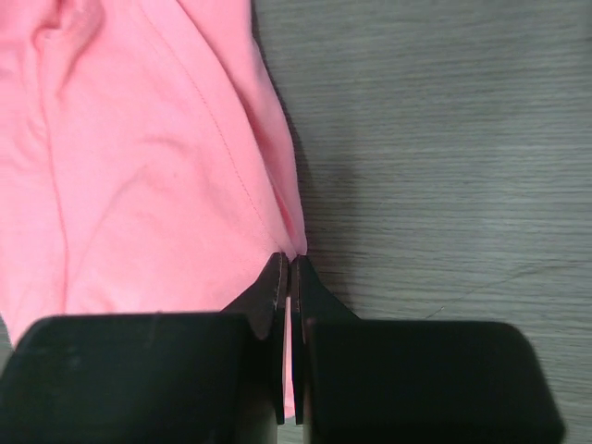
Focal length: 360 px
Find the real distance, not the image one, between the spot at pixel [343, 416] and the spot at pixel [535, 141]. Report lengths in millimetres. 157
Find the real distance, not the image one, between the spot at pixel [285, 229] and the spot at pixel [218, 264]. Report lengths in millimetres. 42
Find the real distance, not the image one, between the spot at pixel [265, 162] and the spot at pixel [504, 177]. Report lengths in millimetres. 103
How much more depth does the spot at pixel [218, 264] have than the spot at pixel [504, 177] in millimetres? 30
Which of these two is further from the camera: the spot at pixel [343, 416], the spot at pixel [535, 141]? spot at pixel [535, 141]
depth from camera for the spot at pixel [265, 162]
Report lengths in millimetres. 165
